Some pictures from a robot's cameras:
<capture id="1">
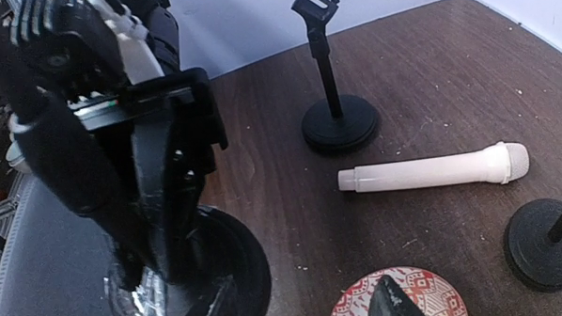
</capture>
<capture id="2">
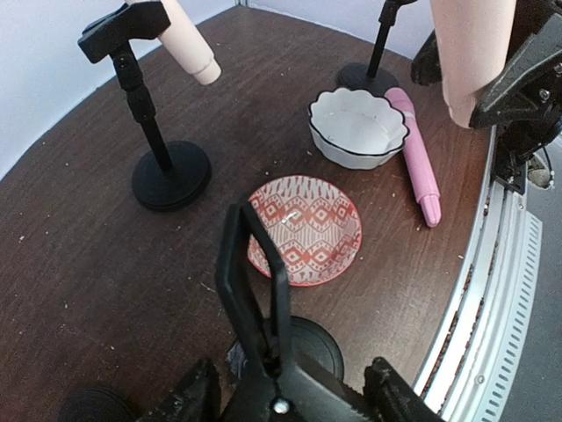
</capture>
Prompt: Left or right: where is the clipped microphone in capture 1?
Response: right

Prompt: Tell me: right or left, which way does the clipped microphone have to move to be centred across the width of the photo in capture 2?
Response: right

